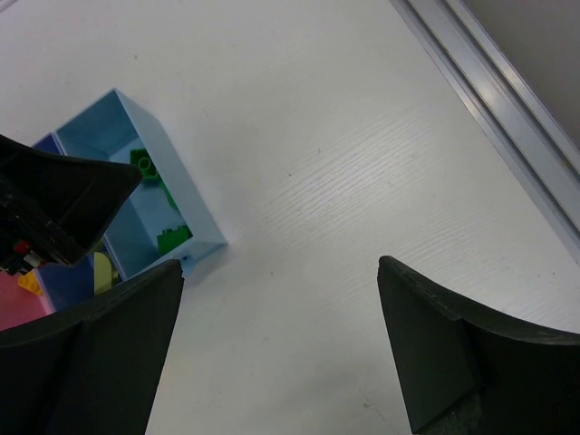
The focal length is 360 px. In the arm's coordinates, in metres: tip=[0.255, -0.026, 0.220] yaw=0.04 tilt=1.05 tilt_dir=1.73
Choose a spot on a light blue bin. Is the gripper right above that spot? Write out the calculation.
Light blue bin: at (113, 127)
Going straight down, the gripper lands at: (330, 273)
Error right in the image: about -0.215 m
Error up in the image: about 0.151 m
Image right, in the arm's axes = (cos(yaw), sin(yaw)) = (cos(0.04), sin(0.04)) = (0.999, 0.040)
Image up, in the arm's axes = (-sin(yaw), cos(yaw)) = (-0.040, 0.999)
Move = error right * image right + error up * image up = -0.215 * (0.999, 0.040) + 0.151 * (-0.040, 0.999) = (-0.221, 0.142) m
Goal = tip + move = (0.255, -0.026) + (-0.221, 0.142) = (0.034, 0.116) m
Distance to move = sqrt((-0.221)^2 + 0.142^2) = 0.263 m
Lined up (within 0.02 m)? 0.263 >= 0.02, so no
